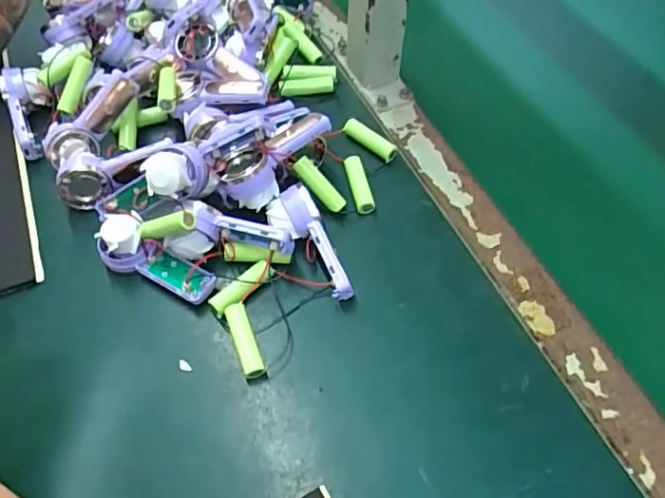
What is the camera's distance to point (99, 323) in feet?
1.29

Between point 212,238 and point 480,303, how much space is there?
199mm

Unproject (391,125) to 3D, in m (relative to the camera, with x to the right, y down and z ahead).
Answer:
(0.053, -0.109, 0.495)

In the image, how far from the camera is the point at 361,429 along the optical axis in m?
0.35

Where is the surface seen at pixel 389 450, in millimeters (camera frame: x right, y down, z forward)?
(35, 122, 338)

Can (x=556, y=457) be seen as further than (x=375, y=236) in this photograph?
No

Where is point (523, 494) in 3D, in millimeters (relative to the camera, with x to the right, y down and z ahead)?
(111, 142, 323)

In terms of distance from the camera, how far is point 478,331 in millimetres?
381

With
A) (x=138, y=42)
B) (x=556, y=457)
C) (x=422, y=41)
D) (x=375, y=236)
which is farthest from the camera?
(x=422, y=41)

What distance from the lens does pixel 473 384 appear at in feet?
1.17

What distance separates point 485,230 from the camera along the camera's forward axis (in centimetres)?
43.4

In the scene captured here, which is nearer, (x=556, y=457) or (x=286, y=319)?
(x=556, y=457)

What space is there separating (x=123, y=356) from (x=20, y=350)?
0.07 m

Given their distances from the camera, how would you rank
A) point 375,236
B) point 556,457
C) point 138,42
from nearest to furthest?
1. point 556,457
2. point 375,236
3. point 138,42

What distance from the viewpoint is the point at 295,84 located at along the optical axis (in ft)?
1.70

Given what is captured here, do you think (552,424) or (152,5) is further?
(152,5)

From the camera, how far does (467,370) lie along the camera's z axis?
0.36m

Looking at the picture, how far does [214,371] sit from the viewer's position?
1.208ft

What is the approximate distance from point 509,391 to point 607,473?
71 mm

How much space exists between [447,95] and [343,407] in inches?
17.33

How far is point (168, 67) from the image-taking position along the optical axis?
488 millimetres

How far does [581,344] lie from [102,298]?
0.34 metres

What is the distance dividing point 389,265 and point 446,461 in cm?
14.1
